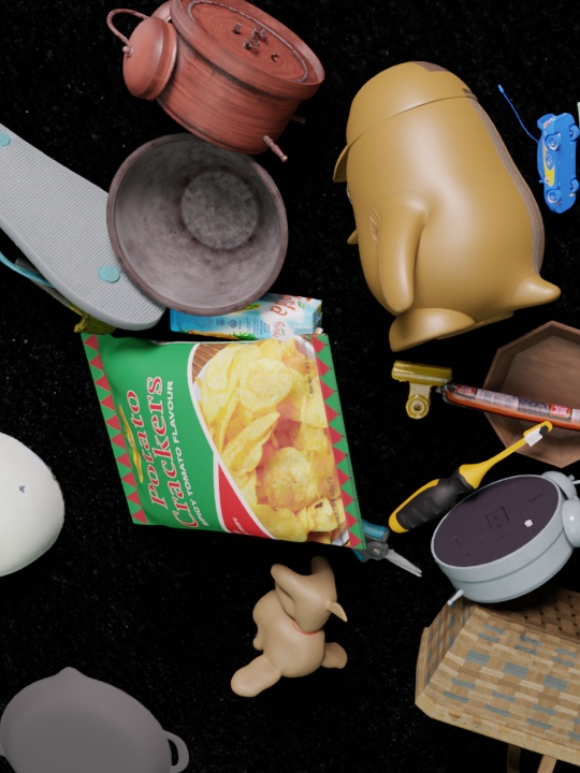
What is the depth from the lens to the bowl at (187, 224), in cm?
79.8
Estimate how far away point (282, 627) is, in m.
0.882
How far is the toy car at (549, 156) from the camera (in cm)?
77.2
